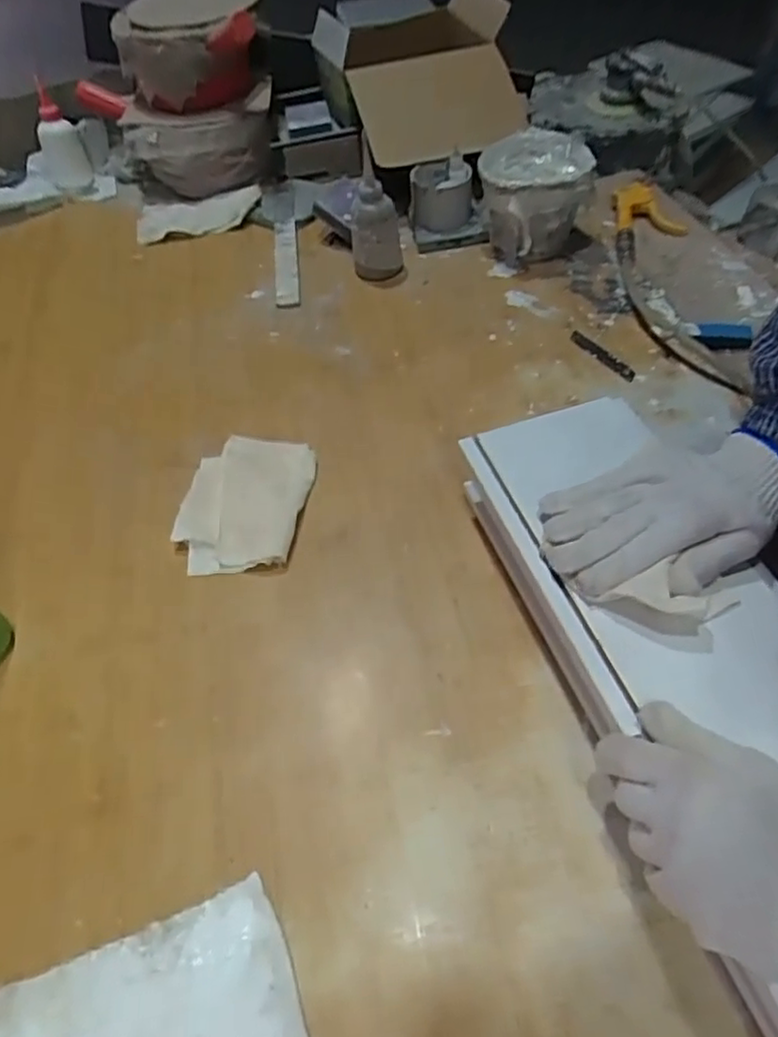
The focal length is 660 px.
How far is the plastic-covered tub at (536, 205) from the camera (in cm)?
82.8
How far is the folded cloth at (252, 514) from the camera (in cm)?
63.2
